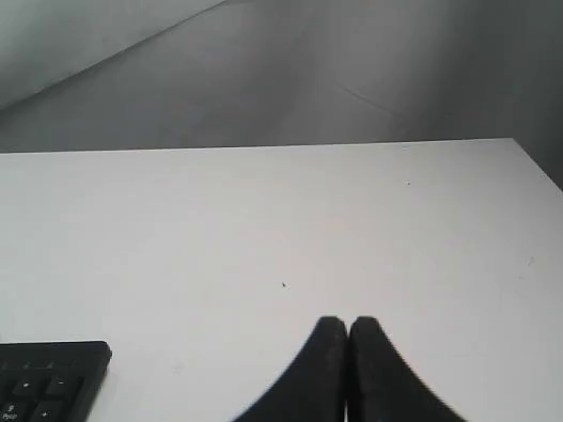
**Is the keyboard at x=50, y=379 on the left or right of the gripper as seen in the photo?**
Left for the keyboard at x=50, y=379.

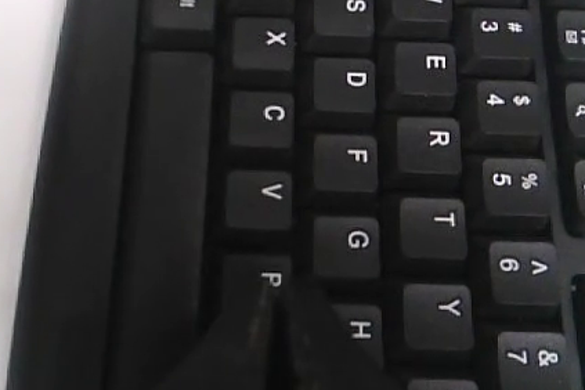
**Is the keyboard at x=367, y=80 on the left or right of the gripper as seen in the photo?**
Right for the keyboard at x=367, y=80.

